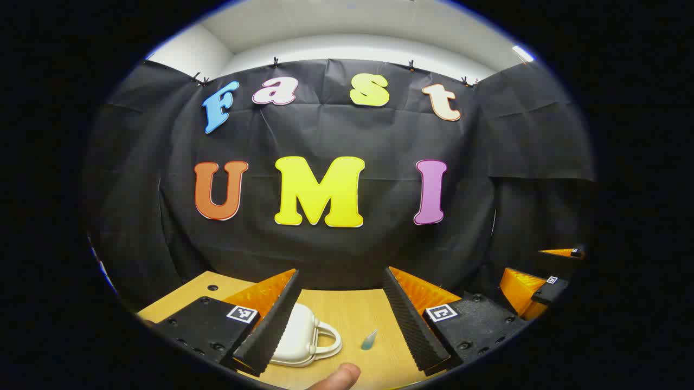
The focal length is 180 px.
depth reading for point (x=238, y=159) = 621 millimeters.
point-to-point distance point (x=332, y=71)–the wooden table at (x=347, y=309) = 1158 millimeters.
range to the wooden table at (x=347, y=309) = 512 millimeters.
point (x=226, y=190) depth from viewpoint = 614 millimeters.
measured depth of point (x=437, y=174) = 660 millimeters.
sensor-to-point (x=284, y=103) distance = 616 millimeters.
